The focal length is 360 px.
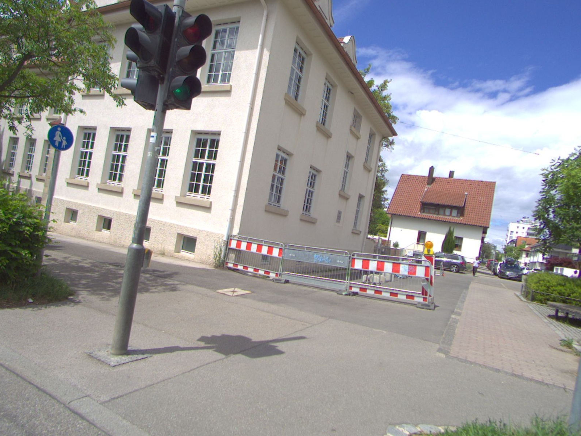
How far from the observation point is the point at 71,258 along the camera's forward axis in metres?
9.49

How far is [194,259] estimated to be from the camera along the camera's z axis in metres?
12.5

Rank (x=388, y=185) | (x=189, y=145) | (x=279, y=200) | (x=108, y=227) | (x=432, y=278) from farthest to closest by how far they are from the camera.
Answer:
(x=388, y=185) → (x=108, y=227) → (x=279, y=200) → (x=189, y=145) → (x=432, y=278)

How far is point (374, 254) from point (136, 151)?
62.0ft

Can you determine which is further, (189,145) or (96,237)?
(96,237)

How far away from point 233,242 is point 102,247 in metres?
5.23

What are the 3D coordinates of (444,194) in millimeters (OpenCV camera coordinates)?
(17104, -2510, 40346)

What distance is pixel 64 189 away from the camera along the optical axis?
16.7 meters

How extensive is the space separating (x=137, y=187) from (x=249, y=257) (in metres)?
5.72

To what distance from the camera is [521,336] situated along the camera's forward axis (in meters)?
7.39

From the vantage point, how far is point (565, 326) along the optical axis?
1004 centimetres

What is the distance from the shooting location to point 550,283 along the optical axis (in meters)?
14.8

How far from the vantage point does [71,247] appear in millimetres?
11817

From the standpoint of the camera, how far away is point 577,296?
46.9 feet

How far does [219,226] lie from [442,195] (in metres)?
33.8

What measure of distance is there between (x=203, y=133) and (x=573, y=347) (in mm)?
12121

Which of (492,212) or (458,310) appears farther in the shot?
(492,212)

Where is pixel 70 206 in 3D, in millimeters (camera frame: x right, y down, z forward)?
(-10095, -508, 16230)

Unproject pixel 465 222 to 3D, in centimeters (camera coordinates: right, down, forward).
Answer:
(1774, 47, 3682)

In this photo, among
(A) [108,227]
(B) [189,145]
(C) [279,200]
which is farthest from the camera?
(A) [108,227]

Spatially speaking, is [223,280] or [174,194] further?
[174,194]

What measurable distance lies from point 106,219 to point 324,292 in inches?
431

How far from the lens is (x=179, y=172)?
1335cm
